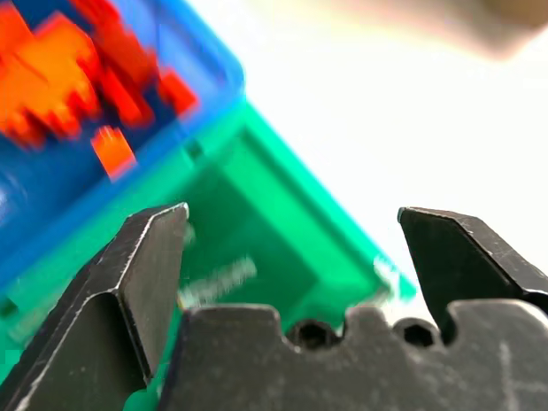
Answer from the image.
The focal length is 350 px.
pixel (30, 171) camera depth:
18.5 centimetres
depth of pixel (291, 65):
24.3 centimetres
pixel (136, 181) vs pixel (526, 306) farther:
pixel (136, 181)
